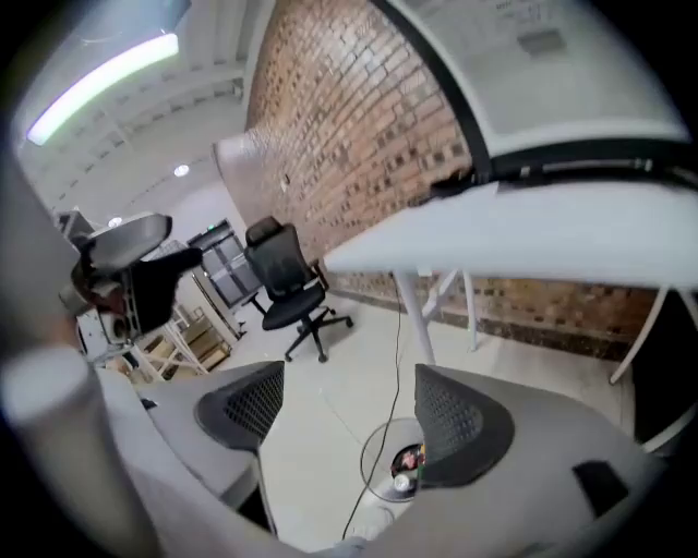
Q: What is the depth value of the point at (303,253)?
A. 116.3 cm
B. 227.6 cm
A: B
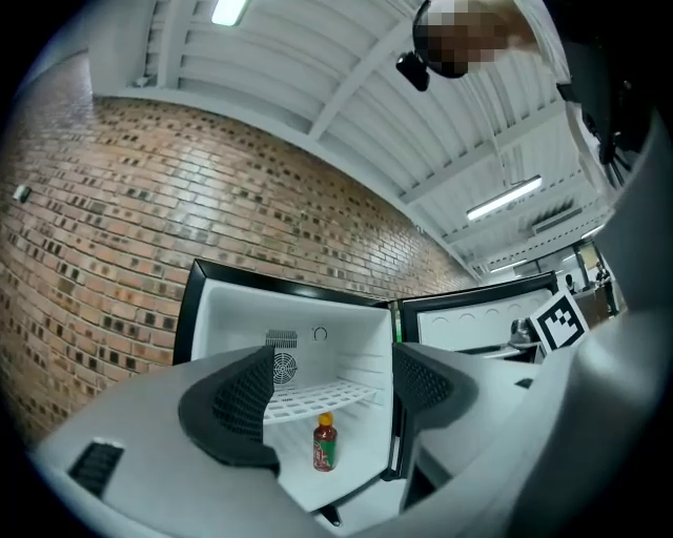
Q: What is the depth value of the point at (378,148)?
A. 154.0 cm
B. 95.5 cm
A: A
